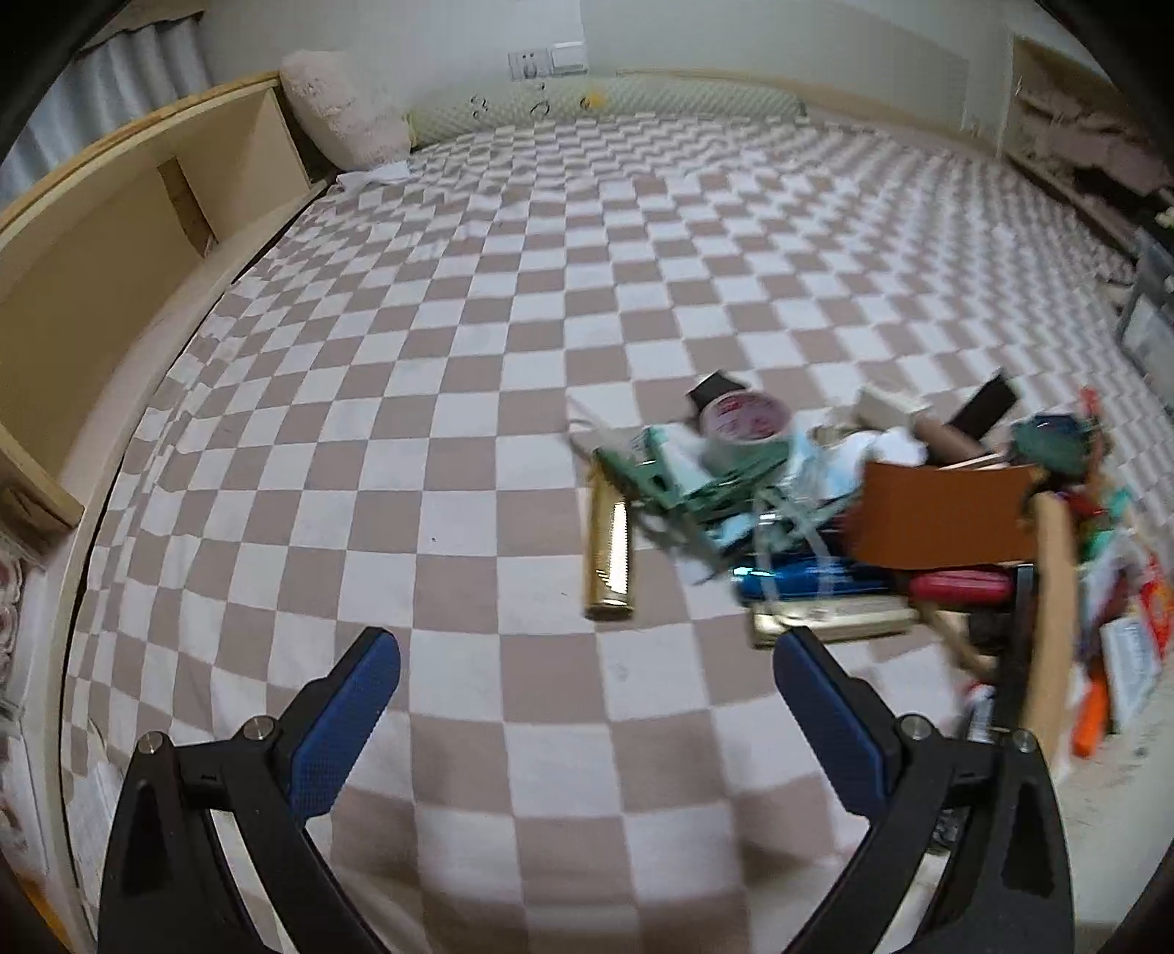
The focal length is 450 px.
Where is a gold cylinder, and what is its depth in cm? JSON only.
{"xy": [607, 558], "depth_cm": 19.2}
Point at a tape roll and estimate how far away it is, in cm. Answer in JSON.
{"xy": [742, 426], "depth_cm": 19.8}
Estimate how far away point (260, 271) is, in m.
0.411
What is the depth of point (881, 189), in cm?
43.6
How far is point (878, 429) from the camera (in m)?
0.219
